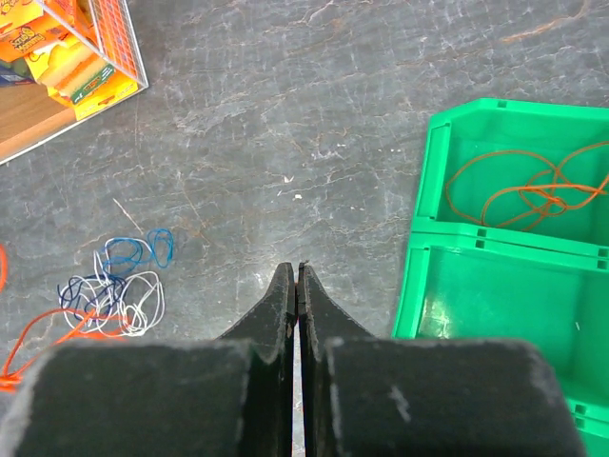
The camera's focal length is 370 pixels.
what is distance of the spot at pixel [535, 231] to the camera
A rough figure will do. 37 centimetres
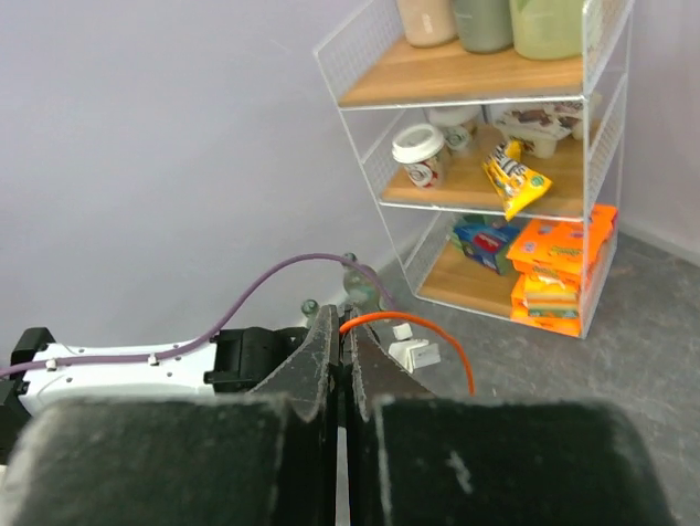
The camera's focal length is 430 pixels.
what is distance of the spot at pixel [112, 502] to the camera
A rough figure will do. 3 centimetres
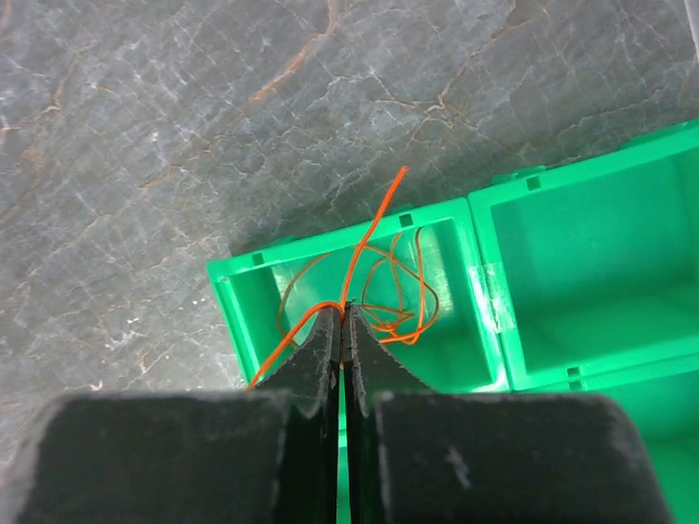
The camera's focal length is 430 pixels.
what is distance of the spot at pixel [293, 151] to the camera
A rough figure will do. 32 centimetres
